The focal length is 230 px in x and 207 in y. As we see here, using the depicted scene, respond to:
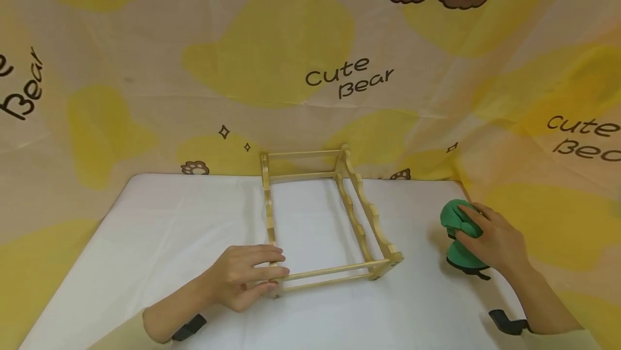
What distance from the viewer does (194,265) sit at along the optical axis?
1.621ft

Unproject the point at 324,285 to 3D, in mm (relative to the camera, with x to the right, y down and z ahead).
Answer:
(23, 259, 481)

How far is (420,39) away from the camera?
431 mm

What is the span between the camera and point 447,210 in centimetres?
49.8

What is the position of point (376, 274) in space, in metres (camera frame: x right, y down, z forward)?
(0.133, 0.235, 0.488)

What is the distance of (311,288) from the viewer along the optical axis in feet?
1.55

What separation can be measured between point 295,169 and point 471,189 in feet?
1.73

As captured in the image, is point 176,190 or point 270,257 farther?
point 176,190

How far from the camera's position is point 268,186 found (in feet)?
1.64

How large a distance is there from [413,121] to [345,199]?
280 millimetres

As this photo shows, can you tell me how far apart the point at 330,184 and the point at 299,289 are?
0.33m

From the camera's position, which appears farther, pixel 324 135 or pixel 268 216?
pixel 324 135

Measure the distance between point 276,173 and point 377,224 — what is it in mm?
364

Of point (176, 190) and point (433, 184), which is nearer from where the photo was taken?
point (176, 190)

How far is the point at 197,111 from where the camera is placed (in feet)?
1.65

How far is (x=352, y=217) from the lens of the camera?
600mm

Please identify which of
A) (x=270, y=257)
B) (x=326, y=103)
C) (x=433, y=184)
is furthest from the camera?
(x=433, y=184)

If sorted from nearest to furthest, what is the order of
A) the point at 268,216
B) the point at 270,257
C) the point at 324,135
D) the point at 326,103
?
the point at 270,257
the point at 268,216
the point at 326,103
the point at 324,135

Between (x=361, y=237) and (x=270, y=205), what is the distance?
0.790 feet

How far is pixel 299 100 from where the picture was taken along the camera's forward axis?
0.50 meters

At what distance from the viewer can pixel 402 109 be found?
1.746 ft

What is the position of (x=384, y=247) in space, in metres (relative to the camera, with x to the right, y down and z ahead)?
(0.134, 0.154, 0.436)

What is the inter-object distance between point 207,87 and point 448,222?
59.0 cm
